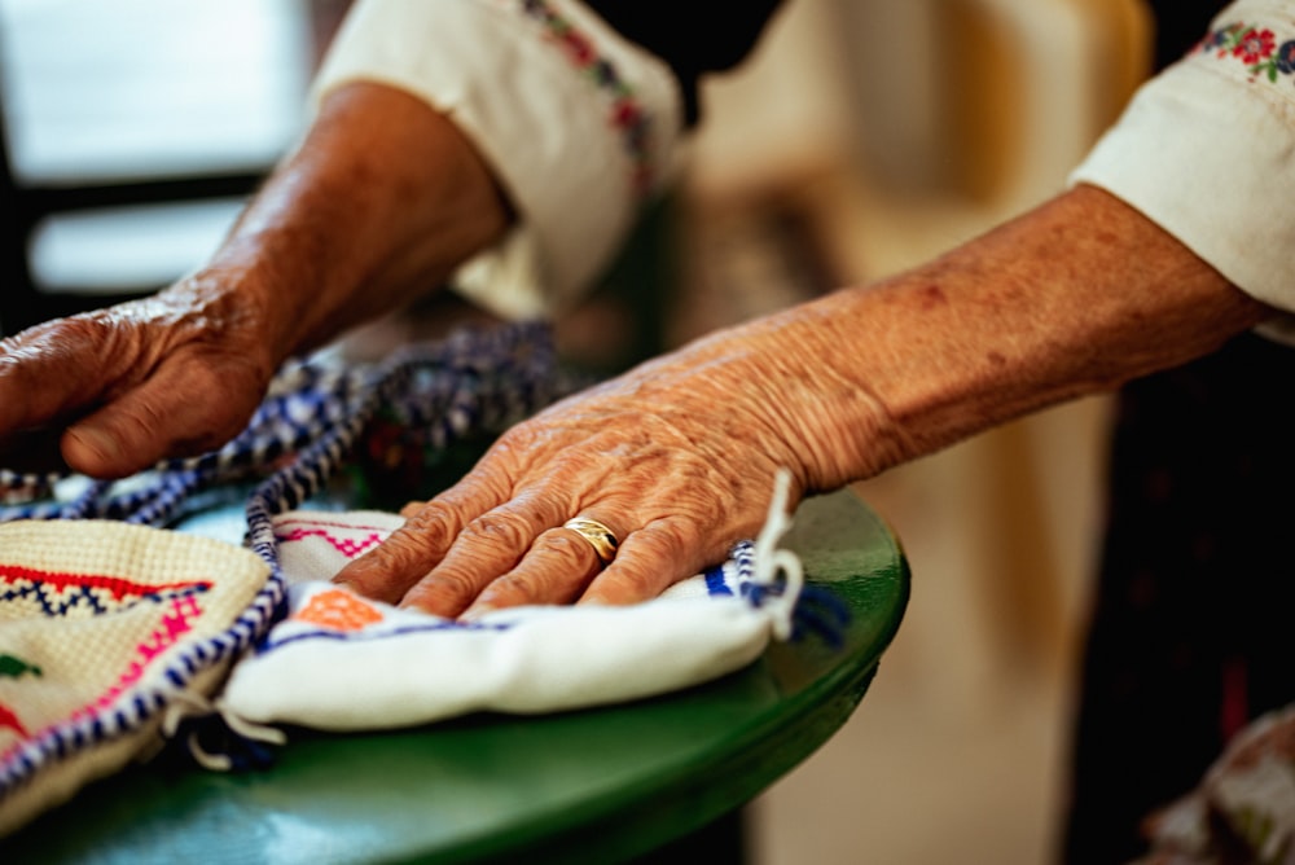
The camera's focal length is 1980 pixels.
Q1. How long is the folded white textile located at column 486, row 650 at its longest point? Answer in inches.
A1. 7.1 inches

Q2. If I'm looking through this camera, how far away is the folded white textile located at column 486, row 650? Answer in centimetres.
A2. 65.9 centimetres

